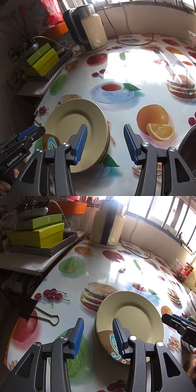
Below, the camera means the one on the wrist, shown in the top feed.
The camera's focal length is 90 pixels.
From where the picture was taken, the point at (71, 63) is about 15.7 in away.
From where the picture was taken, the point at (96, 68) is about 11.8 in away.
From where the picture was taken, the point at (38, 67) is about 14.2 in away.
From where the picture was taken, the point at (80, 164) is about 4.7 in away.
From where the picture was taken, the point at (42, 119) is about 10.0 in away.
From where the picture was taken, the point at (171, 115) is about 5.3 in away.
